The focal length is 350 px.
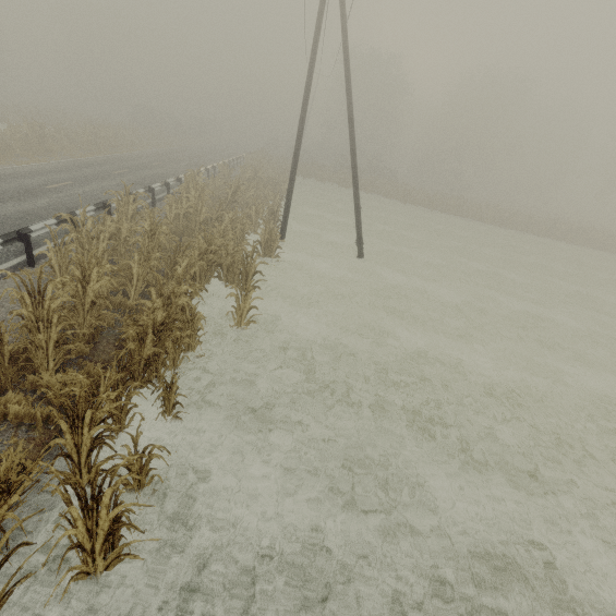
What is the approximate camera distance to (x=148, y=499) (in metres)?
5.03

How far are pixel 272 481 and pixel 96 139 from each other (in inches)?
1328

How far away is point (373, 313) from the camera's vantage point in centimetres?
1196

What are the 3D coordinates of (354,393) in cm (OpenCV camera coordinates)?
(109, 194, 798)

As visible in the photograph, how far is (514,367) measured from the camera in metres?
10.4

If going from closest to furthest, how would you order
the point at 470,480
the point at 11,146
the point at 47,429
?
the point at 47,429 < the point at 470,480 < the point at 11,146

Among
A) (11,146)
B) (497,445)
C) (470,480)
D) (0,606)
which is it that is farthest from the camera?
(11,146)

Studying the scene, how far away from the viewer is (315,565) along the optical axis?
465 centimetres

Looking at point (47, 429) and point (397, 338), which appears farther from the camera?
point (397, 338)

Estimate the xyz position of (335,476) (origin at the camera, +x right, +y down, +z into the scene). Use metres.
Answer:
(0.47, 2.84, 5.91)

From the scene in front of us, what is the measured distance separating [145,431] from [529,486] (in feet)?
23.1

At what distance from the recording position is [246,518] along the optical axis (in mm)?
5040

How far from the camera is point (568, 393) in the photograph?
967 centimetres

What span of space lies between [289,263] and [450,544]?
11513 millimetres

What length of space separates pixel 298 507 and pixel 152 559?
198cm

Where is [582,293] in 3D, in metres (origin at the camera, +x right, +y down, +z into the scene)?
(15.36, -0.80, 18.80)

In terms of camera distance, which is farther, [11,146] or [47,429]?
[11,146]

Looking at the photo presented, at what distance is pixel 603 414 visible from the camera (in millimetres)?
9015

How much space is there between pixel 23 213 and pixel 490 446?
1542 centimetres

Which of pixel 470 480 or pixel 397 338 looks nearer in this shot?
pixel 470 480

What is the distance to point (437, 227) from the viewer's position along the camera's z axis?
101ft
